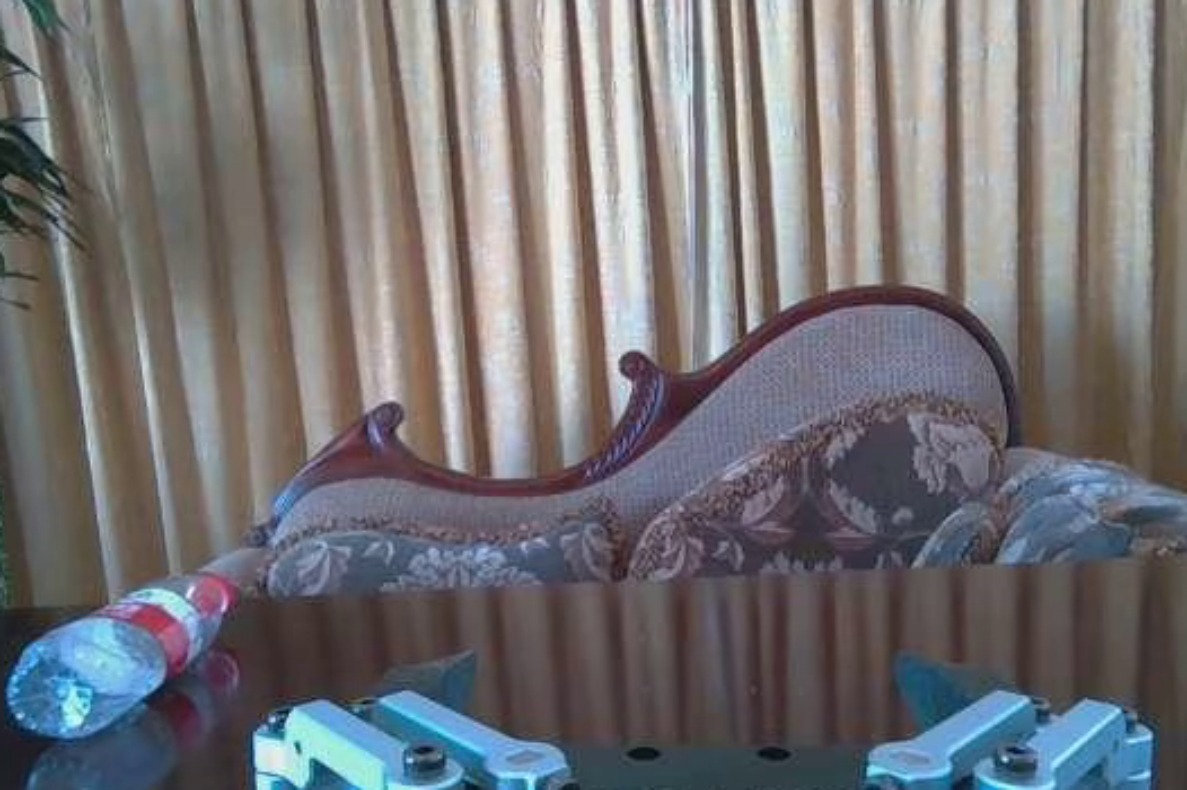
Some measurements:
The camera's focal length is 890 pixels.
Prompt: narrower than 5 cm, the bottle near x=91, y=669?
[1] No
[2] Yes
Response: 1

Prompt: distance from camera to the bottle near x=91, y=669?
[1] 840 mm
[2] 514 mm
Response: 2

